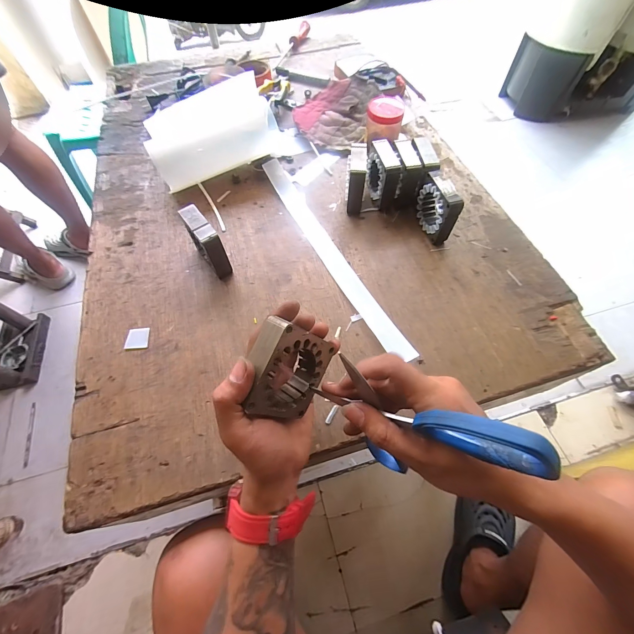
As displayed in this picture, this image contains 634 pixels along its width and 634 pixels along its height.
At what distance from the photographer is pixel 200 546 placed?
311mm

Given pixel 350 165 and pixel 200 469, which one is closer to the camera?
pixel 200 469

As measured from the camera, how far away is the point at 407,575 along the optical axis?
657 millimetres

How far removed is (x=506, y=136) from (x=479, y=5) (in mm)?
776

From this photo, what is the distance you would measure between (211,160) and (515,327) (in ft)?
1.74

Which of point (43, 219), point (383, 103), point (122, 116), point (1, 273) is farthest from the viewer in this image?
point (43, 219)

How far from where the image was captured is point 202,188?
52.5 centimetres

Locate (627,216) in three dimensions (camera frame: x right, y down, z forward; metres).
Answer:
(1.444, -0.466, 1.422)

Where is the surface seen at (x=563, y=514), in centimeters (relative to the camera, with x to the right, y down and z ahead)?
(16.9, 13.5, 20.9)

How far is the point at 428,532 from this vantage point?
689mm

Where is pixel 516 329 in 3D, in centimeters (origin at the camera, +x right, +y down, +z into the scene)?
(25.4, 1.6, 39.1)

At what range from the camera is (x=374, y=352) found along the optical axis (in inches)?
14.79

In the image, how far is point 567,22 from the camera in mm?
1478

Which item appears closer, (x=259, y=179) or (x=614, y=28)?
(x=259, y=179)

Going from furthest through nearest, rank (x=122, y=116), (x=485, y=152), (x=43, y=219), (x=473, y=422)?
(x=485, y=152), (x=43, y=219), (x=122, y=116), (x=473, y=422)

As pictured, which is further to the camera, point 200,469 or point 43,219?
point 43,219

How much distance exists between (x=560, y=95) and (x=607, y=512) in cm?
228.3

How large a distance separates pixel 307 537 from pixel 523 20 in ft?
8.44

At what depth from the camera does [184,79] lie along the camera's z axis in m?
0.68

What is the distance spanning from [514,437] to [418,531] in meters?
0.70

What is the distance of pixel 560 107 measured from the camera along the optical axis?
68.37 inches

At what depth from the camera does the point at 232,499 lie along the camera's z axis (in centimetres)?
27.0

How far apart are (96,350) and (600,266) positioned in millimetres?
1755
